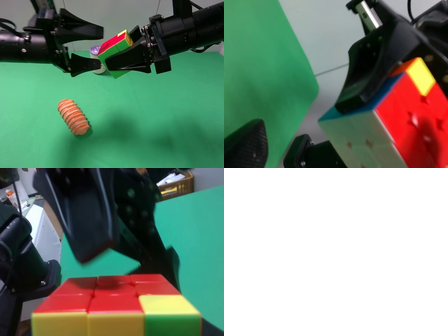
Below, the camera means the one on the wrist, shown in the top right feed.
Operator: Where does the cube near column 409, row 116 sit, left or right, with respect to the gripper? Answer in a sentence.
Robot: Horizontally, the cube near column 409, row 116 is offset from the gripper to the right.
